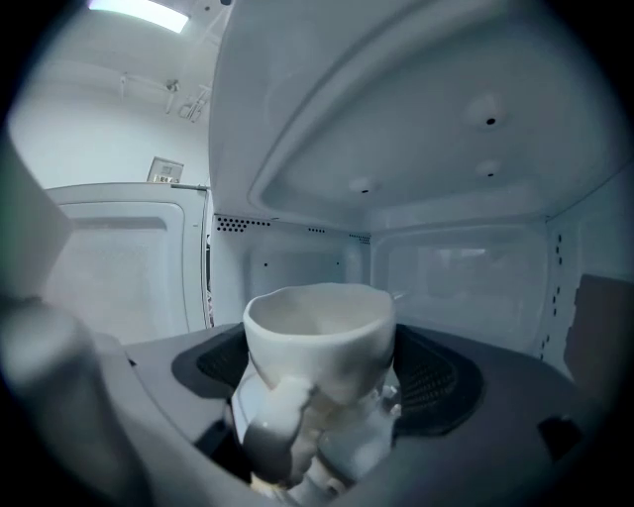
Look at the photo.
How do the point at (264, 290) and the point at (201, 308) compare, which is closer to the camera? Answer: The point at (201, 308)
dist the point at (264, 290) to the point at (227, 380)? Answer: 127 millimetres
Tell me the distance between the camera and the point at (197, 289). Answer: 132 millimetres
